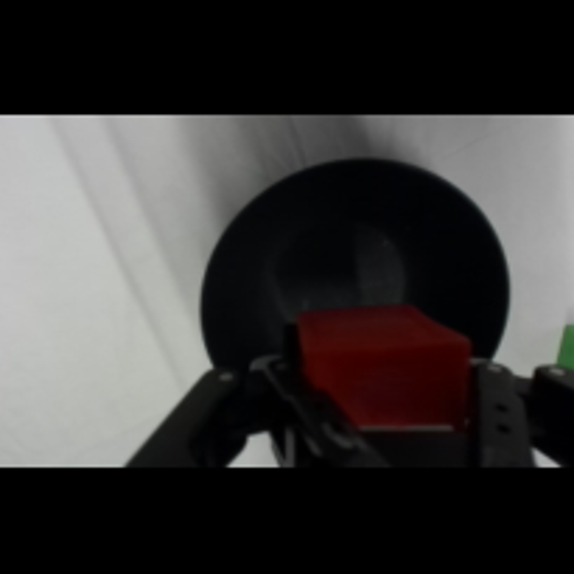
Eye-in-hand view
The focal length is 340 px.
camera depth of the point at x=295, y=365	11.5 centimeters
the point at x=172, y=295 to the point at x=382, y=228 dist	16.2 centimeters
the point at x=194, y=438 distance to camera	8.5 centimeters
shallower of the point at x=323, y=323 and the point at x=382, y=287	the point at x=323, y=323
